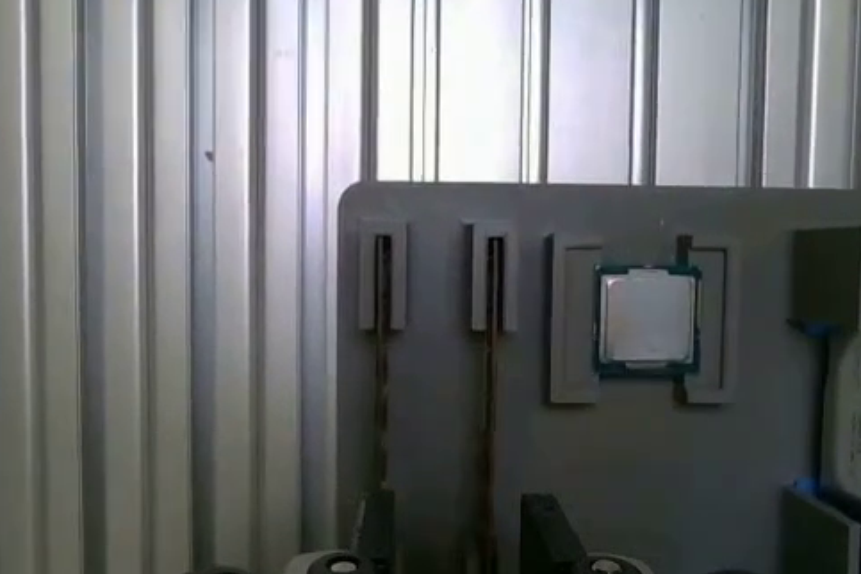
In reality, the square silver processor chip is 3 cm wide.
